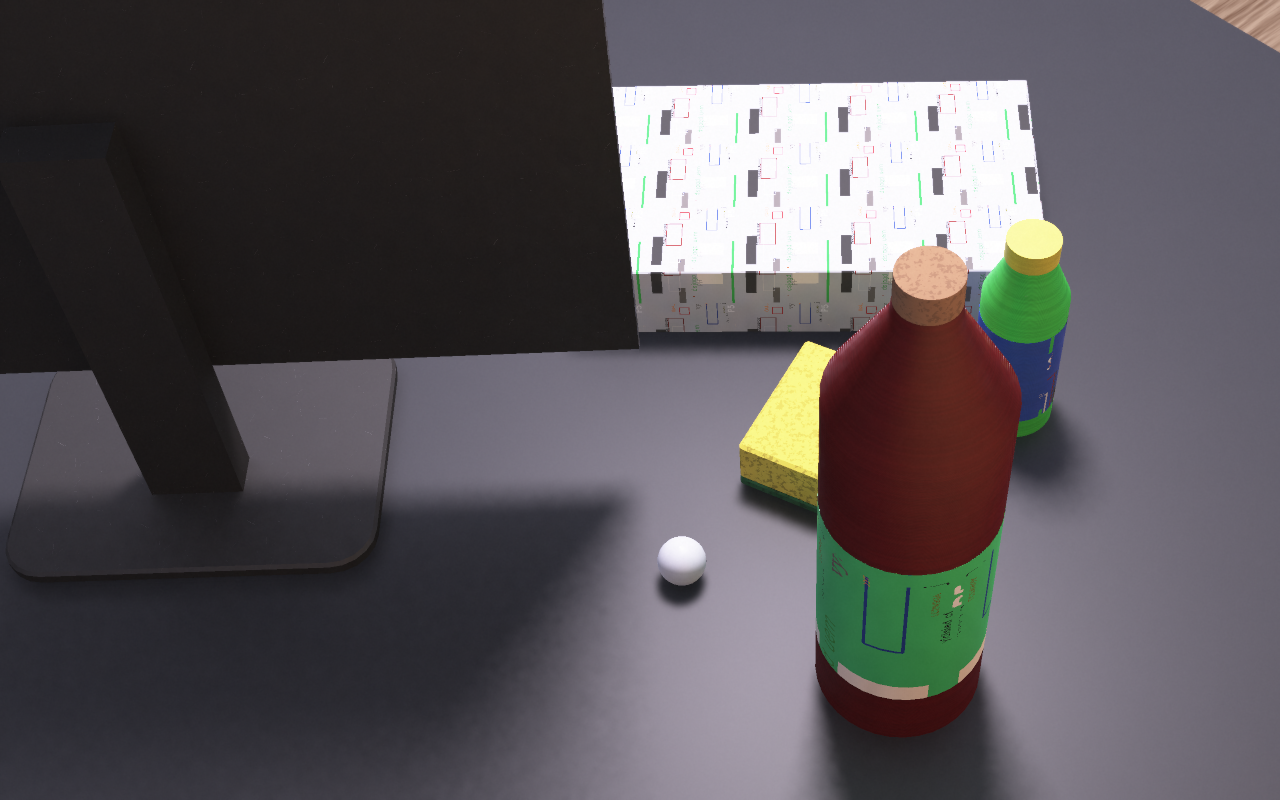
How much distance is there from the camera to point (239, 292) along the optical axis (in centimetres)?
95.5

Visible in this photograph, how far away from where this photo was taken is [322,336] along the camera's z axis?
0.983m

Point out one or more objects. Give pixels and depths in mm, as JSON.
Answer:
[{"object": "monitor", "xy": [281, 249], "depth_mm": 929}]

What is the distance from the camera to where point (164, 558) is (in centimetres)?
102.6

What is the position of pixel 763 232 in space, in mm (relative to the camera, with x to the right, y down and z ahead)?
(76, -103, 1092)

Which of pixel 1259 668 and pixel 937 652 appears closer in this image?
pixel 937 652

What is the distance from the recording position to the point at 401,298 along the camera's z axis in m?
0.958

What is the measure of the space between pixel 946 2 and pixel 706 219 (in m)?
0.325

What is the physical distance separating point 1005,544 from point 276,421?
1.446 feet

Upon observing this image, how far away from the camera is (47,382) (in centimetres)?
113.0

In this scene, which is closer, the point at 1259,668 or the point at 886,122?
the point at 1259,668

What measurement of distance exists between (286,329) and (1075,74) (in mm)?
596

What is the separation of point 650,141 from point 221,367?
1.013 feet

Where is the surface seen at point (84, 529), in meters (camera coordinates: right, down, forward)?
(-0.326, 0.076, 1.043)

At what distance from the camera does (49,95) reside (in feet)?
2.779

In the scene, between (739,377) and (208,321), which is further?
(739,377)

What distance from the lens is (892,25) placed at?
129.0 centimetres

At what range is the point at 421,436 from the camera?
1082 millimetres
